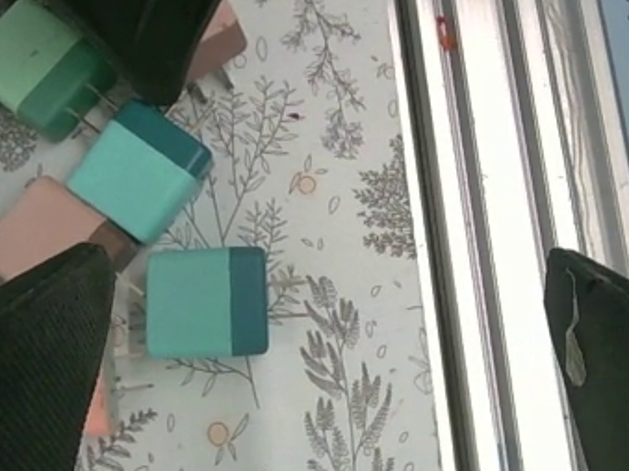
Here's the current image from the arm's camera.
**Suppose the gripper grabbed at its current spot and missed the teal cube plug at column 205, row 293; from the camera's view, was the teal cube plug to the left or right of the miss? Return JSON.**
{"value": "left"}

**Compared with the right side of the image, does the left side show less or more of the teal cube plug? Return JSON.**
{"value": "more"}

